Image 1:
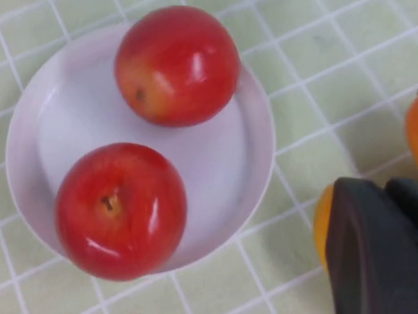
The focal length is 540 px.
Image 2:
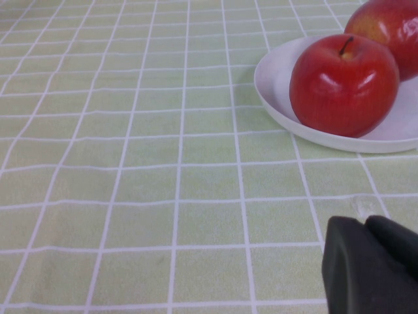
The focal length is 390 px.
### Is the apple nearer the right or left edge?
Right

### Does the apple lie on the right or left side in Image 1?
Left

